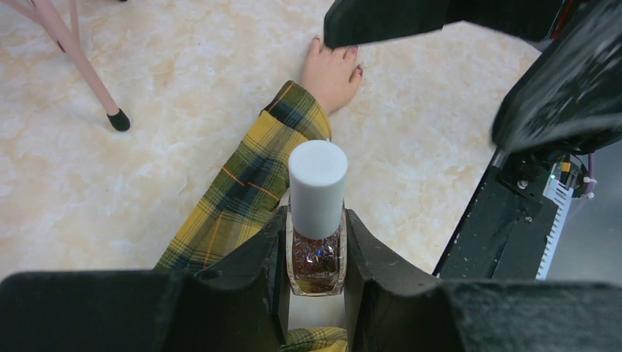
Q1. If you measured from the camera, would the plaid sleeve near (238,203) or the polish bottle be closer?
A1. polish bottle

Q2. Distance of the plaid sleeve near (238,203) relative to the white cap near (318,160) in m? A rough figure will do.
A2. 0.27

